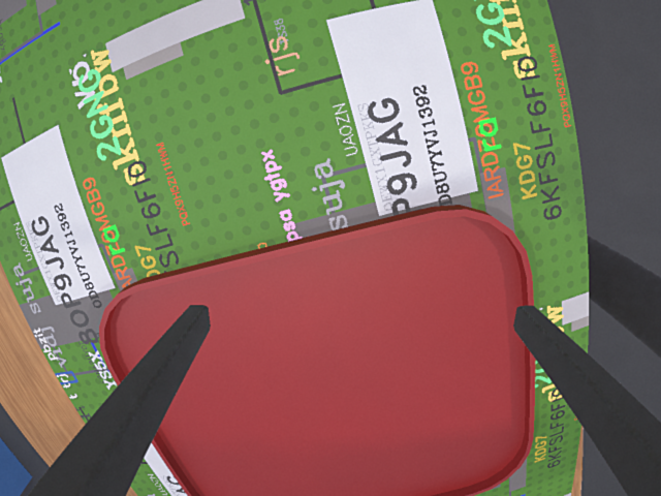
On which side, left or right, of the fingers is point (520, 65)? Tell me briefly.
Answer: That's right.
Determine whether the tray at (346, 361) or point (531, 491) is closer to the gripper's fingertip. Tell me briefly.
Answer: Looks like the tray.
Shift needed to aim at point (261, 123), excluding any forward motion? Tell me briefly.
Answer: Roughly 2.0in left and 2.4in up.
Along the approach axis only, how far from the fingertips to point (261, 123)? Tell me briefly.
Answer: I'd say 4.3in.
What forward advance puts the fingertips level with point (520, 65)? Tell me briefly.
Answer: Looks like 4.4in.
